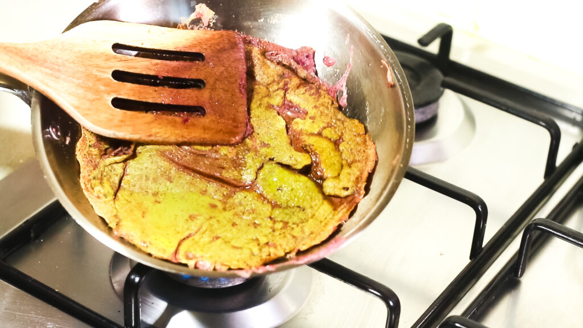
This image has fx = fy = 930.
What's the z-distance of the burner cap at (x=422, y=85) from the camera (inches)? Leave out the unit. -> 28.8
Grasp planning: width of the omelette (inches)? Leave out the unit. -> 7.1
How long does the spatula slot at (x=156, y=80) measure from end to end (inches)? Leave out the unit. -> 2.4
What depth would a depth sensor at the camera report for the spatula slot at (x=156, y=80) (inches)? Leave out the unit. -> 24.2
